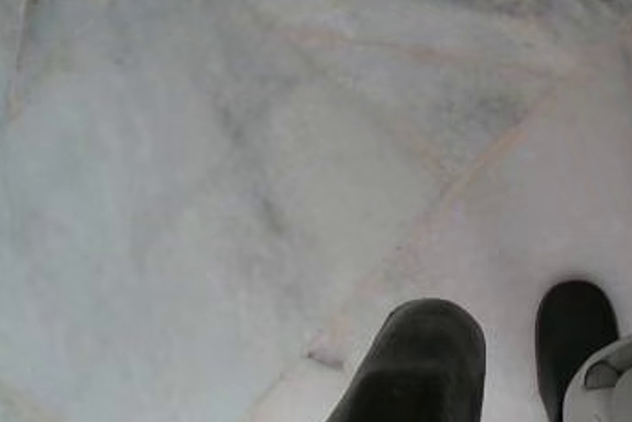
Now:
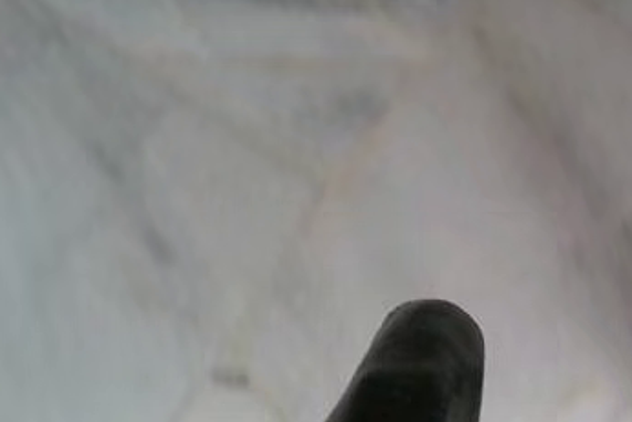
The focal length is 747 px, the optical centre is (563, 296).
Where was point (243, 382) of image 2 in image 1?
[337, 367]
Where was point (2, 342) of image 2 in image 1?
[92, 292]
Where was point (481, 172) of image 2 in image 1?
[613, 190]
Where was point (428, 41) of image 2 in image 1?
[575, 54]
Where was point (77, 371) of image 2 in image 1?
[166, 332]
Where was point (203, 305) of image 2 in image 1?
[311, 283]
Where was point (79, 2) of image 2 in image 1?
out of view
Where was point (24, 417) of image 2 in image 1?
[102, 371]
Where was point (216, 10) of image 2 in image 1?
out of view
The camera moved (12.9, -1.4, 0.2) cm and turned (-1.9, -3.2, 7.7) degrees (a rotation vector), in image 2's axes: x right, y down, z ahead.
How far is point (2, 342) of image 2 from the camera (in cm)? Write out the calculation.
In image 1: (92, 292)
Lens distortion: small
Without the rotation = (92, 292) rotated by (1.9, 3.2, -7.7) degrees = (150, 326)
Parallax in x = 150 - 2 = 148 px
Pixels from centre = 150 - 563 = -413 px
Depth = (focal length * move right - pixels from centre * move ahead) / parallax = (747 * 12.9 - (-413) * 0.2) / 148 = (9636.3 - (-82.6)) / 148 = 9718.9 / 148 = 65.7 cm
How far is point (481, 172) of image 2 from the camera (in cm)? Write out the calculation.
In image 1: (613, 190)
Lens distortion: small
Without the rotation = (613, 190) rotated by (1.9, 3.2, -7.7) degrees = (639, 155)
Parallax in x = 639 - 481 = 158 px
Pixels from centre = 639 - 563 = 76 px
Depth = (focal length * move right - pixels from centre * move ahead) / parallax = (747 * 12.9 - 76 * 0.2) / 158 = (9636.3 - 15.2) / 158 = 9621.1 / 158 = 60.9 cm
